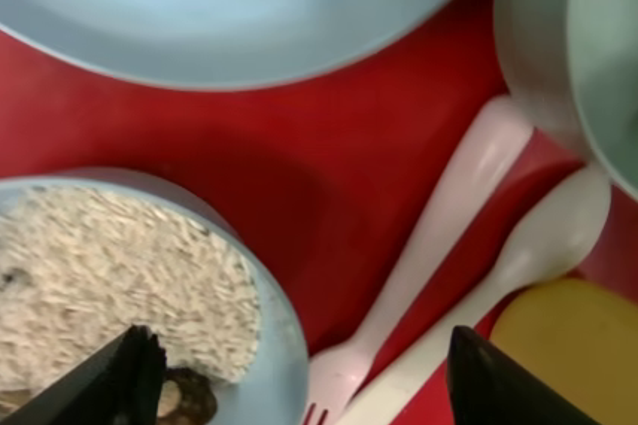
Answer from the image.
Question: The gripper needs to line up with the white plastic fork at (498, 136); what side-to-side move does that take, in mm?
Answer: right: 70

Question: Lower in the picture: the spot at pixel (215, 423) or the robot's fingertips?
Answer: the spot at pixel (215, 423)

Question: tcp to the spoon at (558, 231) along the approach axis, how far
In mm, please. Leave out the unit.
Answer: 90

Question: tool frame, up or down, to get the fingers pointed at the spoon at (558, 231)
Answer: down

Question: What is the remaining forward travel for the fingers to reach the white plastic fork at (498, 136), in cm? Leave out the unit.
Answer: 9.3

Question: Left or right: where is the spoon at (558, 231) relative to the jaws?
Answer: right

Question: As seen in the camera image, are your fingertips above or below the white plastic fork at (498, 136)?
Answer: below

